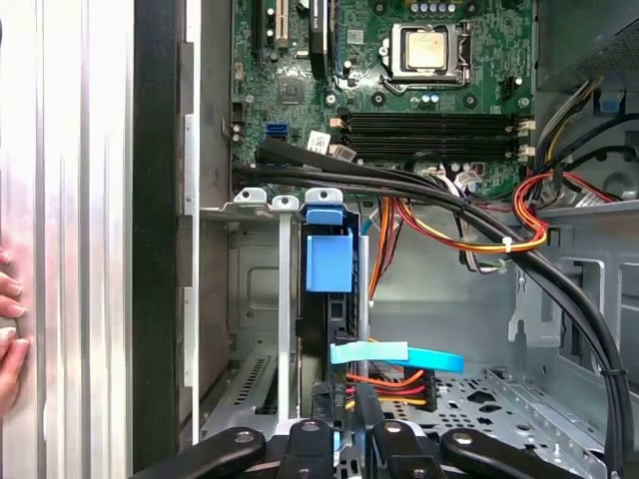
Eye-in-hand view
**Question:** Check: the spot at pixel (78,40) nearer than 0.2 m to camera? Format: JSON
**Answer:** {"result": false}

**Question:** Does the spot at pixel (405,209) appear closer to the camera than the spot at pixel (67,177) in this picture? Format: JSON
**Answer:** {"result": true}

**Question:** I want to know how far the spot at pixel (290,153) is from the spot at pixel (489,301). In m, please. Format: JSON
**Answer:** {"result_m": 0.214}

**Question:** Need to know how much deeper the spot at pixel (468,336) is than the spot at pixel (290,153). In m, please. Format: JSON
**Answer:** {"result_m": 0.081}

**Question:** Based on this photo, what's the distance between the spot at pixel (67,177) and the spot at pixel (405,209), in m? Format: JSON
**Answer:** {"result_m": 0.291}

